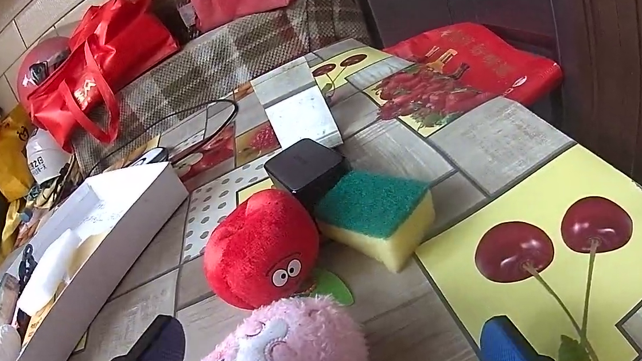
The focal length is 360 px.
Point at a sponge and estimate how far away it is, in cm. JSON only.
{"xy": [380, 216], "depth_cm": 17.9}
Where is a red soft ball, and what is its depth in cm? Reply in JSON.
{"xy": [261, 252], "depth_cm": 16.5}
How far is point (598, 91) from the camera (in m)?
0.25
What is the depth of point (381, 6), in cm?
64.3
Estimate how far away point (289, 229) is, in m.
0.17
